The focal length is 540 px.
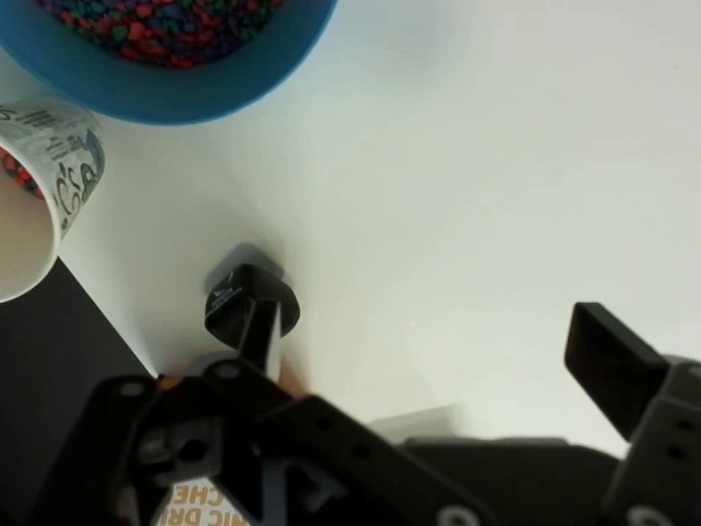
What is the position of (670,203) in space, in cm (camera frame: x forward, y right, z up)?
(37.2, 21.4, 4.0)

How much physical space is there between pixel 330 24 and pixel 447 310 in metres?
0.212

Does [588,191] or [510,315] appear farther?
[510,315]

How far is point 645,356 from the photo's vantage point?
129 millimetres

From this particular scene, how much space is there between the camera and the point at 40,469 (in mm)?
758

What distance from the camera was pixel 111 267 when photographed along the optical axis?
362 millimetres

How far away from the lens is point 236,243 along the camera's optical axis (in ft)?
1.183

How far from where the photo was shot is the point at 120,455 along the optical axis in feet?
0.285

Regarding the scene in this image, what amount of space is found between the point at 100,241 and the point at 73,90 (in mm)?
127

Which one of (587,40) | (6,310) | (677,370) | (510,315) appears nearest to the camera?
(677,370)

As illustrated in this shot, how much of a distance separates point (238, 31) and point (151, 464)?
0.803ft

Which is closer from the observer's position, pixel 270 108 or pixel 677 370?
pixel 677 370

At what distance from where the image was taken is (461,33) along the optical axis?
1.019 feet

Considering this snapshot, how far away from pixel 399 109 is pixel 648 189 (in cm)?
17.6

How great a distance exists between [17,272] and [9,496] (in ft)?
2.373

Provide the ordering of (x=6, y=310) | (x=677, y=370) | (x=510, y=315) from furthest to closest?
(x=6, y=310), (x=510, y=315), (x=677, y=370)

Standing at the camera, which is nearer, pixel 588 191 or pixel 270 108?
pixel 270 108

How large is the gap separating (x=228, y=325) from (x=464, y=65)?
0.212 meters

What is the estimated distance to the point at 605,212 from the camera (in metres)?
0.372

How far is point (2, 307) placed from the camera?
62.7cm

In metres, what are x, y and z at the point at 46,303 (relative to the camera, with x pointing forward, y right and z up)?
(0.627, -0.367, -0.049)

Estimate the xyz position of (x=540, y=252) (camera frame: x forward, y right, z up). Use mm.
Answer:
(382, 132, 7)

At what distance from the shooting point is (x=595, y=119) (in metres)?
0.341
